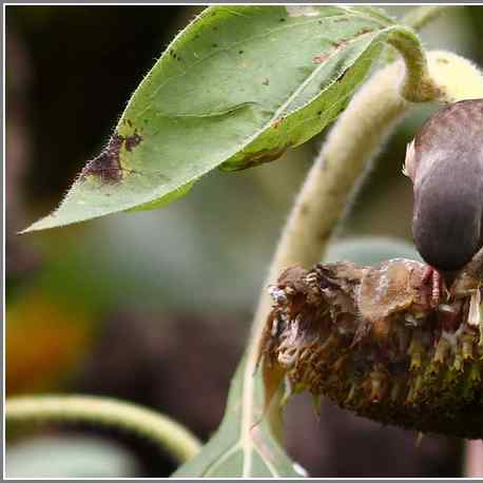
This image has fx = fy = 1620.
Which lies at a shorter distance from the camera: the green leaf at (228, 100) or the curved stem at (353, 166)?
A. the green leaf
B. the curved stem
A.
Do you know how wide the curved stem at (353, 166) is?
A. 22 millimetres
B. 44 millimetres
A.
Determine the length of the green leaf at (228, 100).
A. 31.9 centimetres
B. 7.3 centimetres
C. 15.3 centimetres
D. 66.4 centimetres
C.
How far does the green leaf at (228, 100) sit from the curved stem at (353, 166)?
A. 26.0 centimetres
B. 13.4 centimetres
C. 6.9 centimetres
B.
